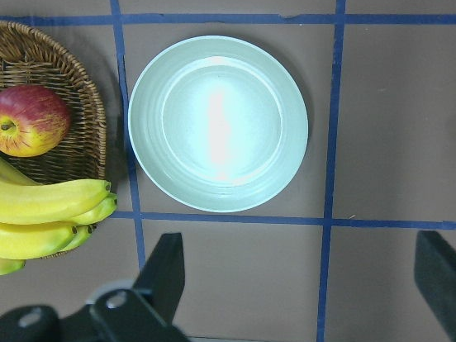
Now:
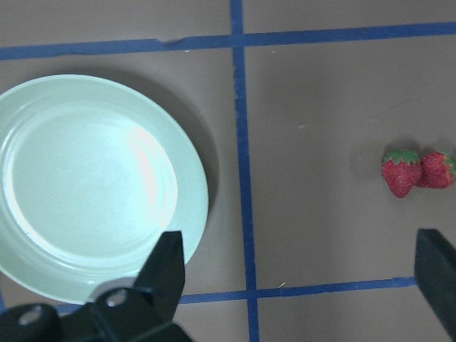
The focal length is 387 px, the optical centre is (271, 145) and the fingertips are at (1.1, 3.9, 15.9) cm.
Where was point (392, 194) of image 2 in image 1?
[448, 148]
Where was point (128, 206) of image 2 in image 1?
[246, 139]
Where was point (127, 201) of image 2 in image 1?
[246, 136]
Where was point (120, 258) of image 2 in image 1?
[239, 179]
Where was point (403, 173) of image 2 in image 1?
out of view
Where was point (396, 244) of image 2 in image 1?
[447, 192]
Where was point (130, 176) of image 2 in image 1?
[250, 117]
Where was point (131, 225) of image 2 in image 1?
[247, 154]
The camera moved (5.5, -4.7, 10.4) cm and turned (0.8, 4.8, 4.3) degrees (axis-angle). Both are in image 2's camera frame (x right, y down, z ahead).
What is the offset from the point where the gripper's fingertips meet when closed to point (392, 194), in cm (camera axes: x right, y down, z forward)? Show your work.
Same point in image 1: (448, 148)
Lens distortion: small
Without the rotation = (448, 148) rotated by (-0.8, -4.8, -4.3) degrees = (410, 142)
Parallax in y = 142 − 194 = -52 px
Pixels from centre = 142 − 145 = -3 px
Depth = (focal length × move down − pixels from centre × move ahead) / parallax = (387 × (-4.7) − (-3) × 10.4) / (-52) = (-1818.9 − (-31.2)) / (-52) = -1787.7 / (-52) = 34.4 cm
Right of the camera = (x − centre x) × depth / focal length = (392 − 271) × 34.4 / 387 = 10.8 cm
Down from the camera = (y − centre y) × depth / focal length = (194 − 145) × 34.4 / 387 = 4.4 cm
Offset = (right, down, depth) − fingertips = (10.8, 4.4, 34.4) − (1.1, 3.9, 15.9) = (9.7, 0.5, 18.5) cm
Would closing now pinch that exact spot? no
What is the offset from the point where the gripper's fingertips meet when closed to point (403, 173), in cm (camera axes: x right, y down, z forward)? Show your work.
Same point in image 1: out of view, so can't triangulate
Estimated depth ≈ 31.4 cm
Right of the camera = (x − centre x) × depth / focal length = (403 − 271) × 31.4 / 387 = 10.7 cm
Down from the camera = (y − centre y) × depth / focal length = (173 − 145) × 31.4 / 387 = 2.3 cm
Offset = (right, down, depth) − fingertips = (10.7, 2.3, 31.4) − (1.1, 3.9, 15.9) = (9.6, -1.6, 15.5) cm
Would closing now pinch that exact spot? no
